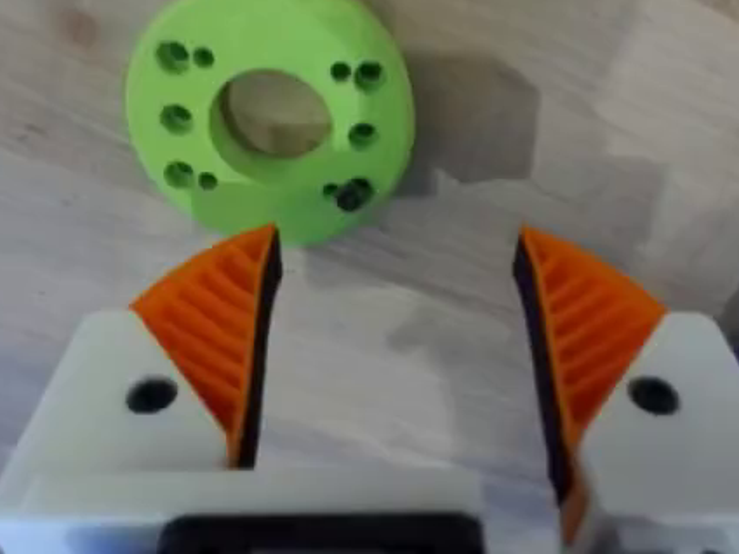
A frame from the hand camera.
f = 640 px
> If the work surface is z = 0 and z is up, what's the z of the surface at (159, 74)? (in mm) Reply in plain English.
It's 20 millimetres up.
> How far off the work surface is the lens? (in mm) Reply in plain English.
The camera is at 203 millimetres.
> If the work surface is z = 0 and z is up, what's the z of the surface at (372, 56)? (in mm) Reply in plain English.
It's 20 millimetres up.
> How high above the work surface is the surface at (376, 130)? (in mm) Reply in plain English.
Its height is 19 millimetres.
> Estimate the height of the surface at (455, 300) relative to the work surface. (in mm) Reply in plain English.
Its height is 0 millimetres.
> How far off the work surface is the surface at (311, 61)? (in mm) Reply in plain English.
It's 20 millimetres up.
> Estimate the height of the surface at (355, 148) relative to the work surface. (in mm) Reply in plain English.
Its height is 20 millimetres.
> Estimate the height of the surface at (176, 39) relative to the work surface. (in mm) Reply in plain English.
Its height is 20 millimetres.
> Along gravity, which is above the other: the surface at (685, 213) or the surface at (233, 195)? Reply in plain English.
It's the surface at (233, 195).
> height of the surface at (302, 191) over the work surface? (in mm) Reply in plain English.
It's 21 millimetres up.
